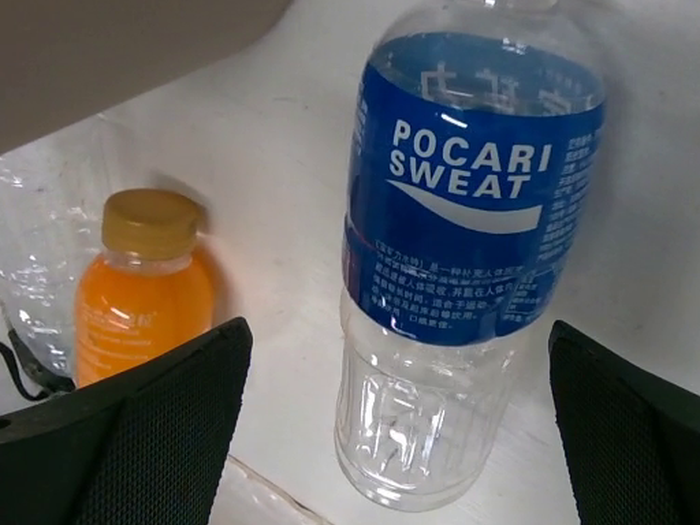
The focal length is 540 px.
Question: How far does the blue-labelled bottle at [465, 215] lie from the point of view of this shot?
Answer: 0.12 m.

